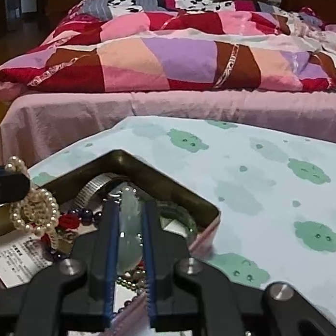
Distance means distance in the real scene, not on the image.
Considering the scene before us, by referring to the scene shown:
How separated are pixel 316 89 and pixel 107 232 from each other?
122.9 cm

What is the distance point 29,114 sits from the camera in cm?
84.2

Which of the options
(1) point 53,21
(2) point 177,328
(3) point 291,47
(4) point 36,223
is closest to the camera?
(2) point 177,328

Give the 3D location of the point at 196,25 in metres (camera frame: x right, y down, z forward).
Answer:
(0.136, -0.605, 1.165)

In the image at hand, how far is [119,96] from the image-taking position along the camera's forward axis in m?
0.900

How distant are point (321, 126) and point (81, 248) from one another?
1.161 m

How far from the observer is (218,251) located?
0.303 metres

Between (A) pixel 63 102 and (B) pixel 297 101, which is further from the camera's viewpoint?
(B) pixel 297 101

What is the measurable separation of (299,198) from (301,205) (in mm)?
13

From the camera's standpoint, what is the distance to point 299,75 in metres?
1.086

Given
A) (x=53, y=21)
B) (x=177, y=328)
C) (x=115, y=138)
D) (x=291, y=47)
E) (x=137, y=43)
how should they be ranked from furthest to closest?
(x=53, y=21), (x=291, y=47), (x=137, y=43), (x=115, y=138), (x=177, y=328)

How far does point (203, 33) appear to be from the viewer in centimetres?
115.0

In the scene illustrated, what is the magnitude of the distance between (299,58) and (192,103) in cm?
58.8

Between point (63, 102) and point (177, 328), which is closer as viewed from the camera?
point (177, 328)

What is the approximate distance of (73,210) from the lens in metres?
0.305

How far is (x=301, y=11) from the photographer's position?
204.6 centimetres

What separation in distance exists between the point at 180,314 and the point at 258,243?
0.264 metres

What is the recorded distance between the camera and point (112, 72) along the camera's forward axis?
89.7cm

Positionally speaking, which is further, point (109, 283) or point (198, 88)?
point (198, 88)

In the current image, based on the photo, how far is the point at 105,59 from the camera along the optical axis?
909 mm

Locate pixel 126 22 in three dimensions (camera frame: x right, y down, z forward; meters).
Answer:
(-0.160, -0.599, 1.114)

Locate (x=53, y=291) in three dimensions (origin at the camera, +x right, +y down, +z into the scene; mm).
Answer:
(-29, 33, 69)

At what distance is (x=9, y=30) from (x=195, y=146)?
4335mm
